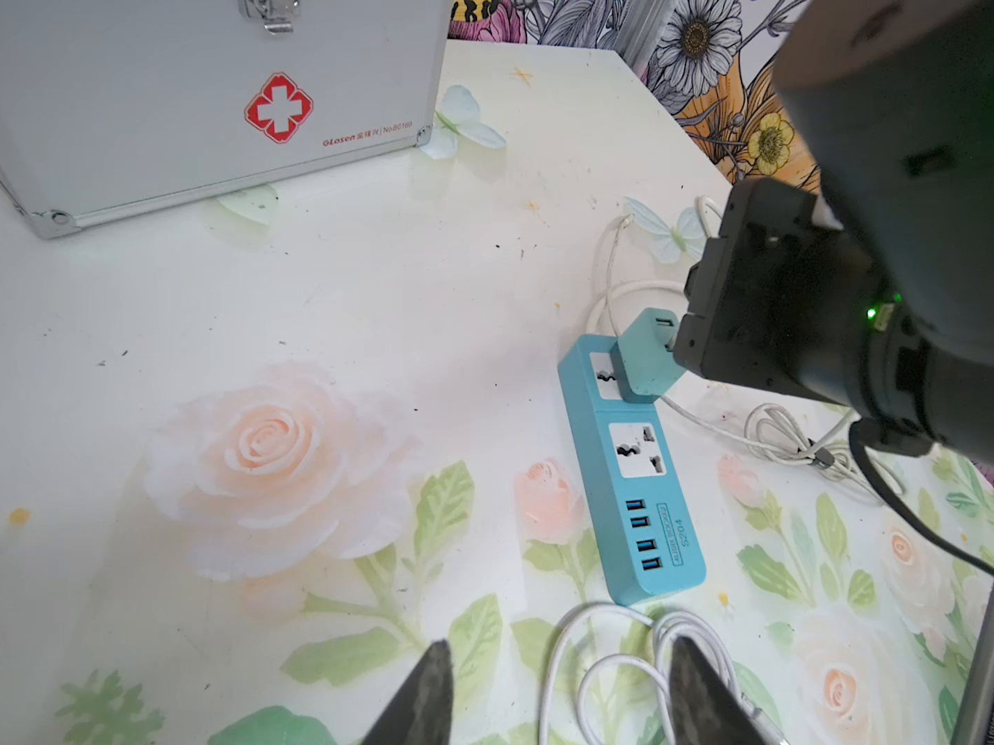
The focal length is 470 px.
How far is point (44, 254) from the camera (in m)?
0.237
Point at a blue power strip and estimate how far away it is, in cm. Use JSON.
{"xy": [600, 463], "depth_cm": 28.7}
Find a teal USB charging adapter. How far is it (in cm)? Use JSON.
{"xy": [642, 353], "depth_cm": 28.8}
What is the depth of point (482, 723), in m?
0.219
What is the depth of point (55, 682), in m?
0.172
